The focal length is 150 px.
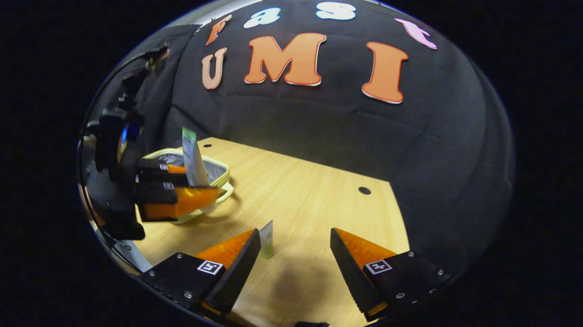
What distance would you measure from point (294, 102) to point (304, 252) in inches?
22.77

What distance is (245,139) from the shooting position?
763 millimetres

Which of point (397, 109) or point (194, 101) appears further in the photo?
point (194, 101)

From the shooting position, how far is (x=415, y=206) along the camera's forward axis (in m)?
0.521

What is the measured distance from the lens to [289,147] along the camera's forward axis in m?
0.682

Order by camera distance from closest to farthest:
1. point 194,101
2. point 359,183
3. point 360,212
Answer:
1. point 360,212
2. point 359,183
3. point 194,101

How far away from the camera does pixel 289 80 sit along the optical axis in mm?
508

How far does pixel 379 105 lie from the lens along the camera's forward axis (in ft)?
1.406

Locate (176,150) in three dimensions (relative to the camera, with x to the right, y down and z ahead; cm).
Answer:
(-50.0, -6.7, 50.0)

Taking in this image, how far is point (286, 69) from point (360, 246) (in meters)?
0.647

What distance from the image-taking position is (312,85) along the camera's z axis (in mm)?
489

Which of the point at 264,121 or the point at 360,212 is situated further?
the point at 264,121

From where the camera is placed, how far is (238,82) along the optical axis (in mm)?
592

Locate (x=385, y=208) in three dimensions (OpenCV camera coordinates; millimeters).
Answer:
(327, 178, 416)

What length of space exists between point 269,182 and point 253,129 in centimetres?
35.7

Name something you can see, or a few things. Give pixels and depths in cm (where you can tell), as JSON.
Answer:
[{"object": "wooden table", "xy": [311, 191], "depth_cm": 48.4}, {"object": "green tube", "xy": [193, 159]}, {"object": "suitcase", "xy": [223, 180], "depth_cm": 38.8}, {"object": "small pale tube", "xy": [266, 239]}]

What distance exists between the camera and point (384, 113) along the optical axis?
0.434m

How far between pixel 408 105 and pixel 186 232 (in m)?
0.816
